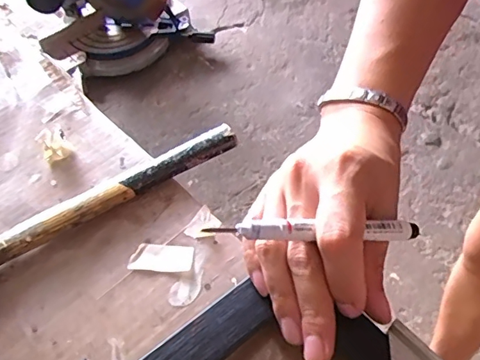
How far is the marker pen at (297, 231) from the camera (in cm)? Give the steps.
Edges: (200, 229), (419, 229)
True span parallel to the image plane ≈ 11.0 cm
Apparent span = 419 - 200 = 219 px
Focal length ≈ 490 px
Distance = focal length · true span / apparent span = 490 · 11.0 / 219 = 24.6 cm
